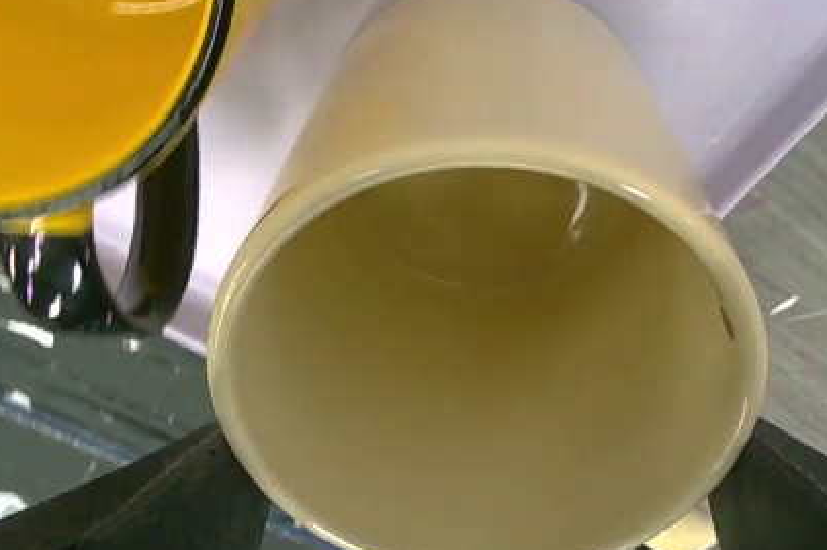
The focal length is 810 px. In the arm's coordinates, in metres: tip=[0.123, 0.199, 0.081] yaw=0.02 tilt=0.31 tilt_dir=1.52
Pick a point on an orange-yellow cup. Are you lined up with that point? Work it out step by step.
Orange-yellow cup: at (41, 9)
Going straight down, the gripper lands at: (484, 268)
Error right in the image ≈ -0.086 m
Error up in the image ≈ 0.064 m
Image right, in the arm's axes = (cos(yaw), sin(yaw)) = (cos(0.02), sin(0.02)) = (1.000, 0.020)
Image up, in the arm's axes = (-sin(yaw), cos(yaw)) = (-0.020, 1.000)
Move = error right · image right + error up · image up = -0.086 · (1.000, 0.020) + 0.064 · (-0.020, 1.000) = (-0.087, 0.062) m
Target = tip + move = (0.123, 0.199) + (-0.087, 0.062) = (0.036, 0.261) m
Distance to move = √((-0.087)² + 0.062²) = 0.107 m
Lined up (within 0.02 m)? 0.107 ≥ 0.02, so no
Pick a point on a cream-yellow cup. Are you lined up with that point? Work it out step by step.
Cream-yellow cup: at (492, 379)
Going straight down, the gripper lands at: (484, 268)
Error right in the image ≈ 0.002 m
Error up in the image ≈ -0.007 m
Image right, in the arm's axes = (cos(yaw), sin(yaw)) = (cos(0.02), sin(0.02)) = (1.000, 0.020)
Image up, in the arm's axes = (-sin(yaw), cos(yaw)) = (-0.020, 1.000)
Move = error right · image right + error up · image up = 0.002 · (1.000, 0.020) + (-0.007) · (-0.020, 1.000) = (0.002, -0.007) m
Target = tip + move = (0.123, 0.199) + (0.002, -0.007) = (0.125, 0.192) m
Distance to move = √(0.002² + (-0.007)²) = 0.007 m
Lined up (within 0.02 m)? 0.007 < 0.02, so yes
